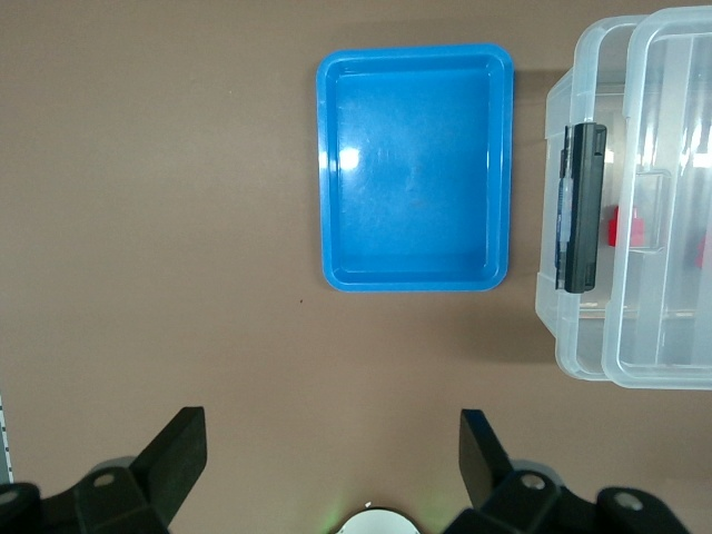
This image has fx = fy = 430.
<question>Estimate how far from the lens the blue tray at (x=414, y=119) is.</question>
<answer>I'd say 61.2 cm.</answer>
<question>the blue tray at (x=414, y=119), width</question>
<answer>It measures about 26.3 cm.</answer>
